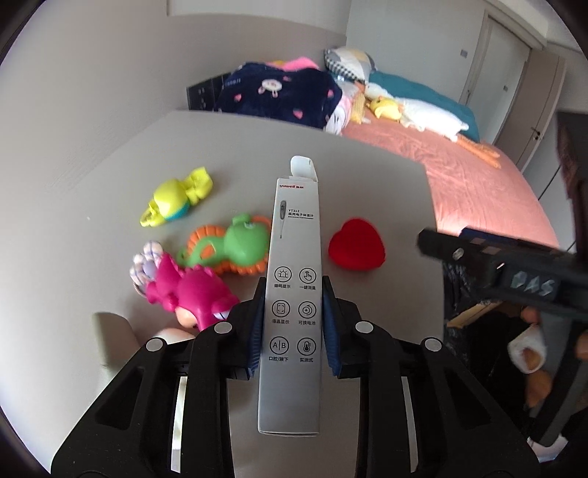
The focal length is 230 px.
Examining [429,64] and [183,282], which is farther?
[429,64]

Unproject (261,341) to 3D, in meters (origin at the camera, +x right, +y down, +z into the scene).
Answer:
(-0.014, 0.046, 0.089)

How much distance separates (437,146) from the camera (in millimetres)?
1045

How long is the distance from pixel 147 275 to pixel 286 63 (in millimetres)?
589

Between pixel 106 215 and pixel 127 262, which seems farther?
pixel 106 215

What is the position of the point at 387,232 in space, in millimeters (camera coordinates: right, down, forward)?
(90, -2, 209)

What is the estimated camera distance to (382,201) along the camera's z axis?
23.8 cm

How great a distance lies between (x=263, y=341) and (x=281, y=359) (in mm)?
11

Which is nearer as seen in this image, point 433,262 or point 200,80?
point 433,262

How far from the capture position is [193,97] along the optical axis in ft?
1.327

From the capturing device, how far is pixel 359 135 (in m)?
0.935

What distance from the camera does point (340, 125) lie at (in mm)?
711

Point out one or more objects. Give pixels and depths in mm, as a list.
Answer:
- thermometer box (292, 294): 100 mm
- table (360, 176): 261 mm

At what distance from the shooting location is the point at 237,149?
0.276 meters

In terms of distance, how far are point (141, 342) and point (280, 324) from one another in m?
0.114

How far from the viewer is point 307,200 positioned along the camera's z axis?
0.130 meters

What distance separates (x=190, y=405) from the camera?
0.138 feet
